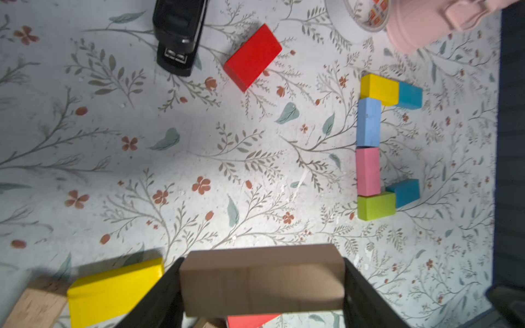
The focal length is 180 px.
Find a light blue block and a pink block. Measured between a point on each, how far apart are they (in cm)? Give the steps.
Light blue block: pixel (368, 122), depth ≈ 24.3 cm
Pink block: pixel (368, 171), depth ≈ 24.4 cm
Gap across the image ≈ 6.1 cm
Depth gap = 24.4 - 24.3 = 0.1 cm
Straight-line distance = √(gap across the image² + depth gap²) = √(6.1² + 0.1²) = 6.1 cm
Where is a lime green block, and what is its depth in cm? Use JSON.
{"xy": [375, 206], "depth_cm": 25.1}
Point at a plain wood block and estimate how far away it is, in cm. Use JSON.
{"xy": [261, 270], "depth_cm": 7.9}
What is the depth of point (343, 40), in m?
0.243
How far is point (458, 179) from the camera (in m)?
0.363
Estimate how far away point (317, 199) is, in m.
0.230
